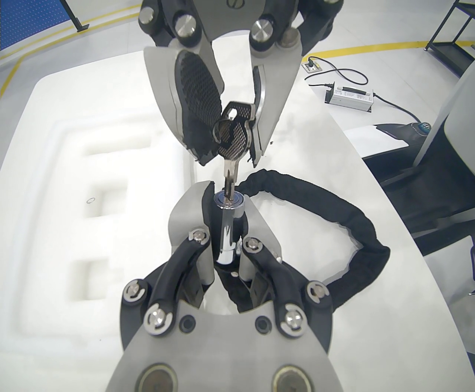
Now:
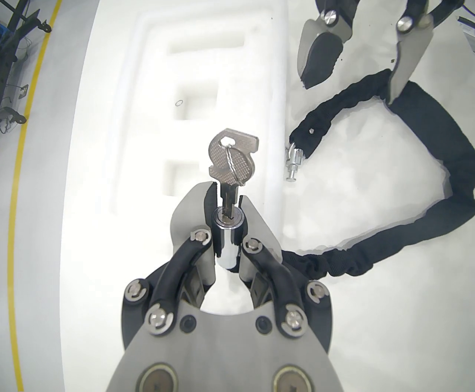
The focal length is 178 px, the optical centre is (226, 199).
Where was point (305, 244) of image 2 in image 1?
hidden
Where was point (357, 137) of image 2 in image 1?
hidden
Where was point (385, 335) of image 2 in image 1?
out of view
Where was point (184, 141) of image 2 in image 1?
[96, 238]
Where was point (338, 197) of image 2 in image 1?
hidden
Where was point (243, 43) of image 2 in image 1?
[149, 144]
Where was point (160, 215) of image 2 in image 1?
[71, 324]
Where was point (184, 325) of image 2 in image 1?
on the gripper
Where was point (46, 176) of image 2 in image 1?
out of view
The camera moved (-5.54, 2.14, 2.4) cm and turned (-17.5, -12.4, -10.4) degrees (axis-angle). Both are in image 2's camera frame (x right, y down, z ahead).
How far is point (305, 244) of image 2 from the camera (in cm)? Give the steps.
In image 1: hidden, so can't triangulate
Depth ≈ 18.9 cm
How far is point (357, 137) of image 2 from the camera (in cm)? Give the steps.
In image 1: hidden, so can't triangulate
Depth ≈ 19.6 cm
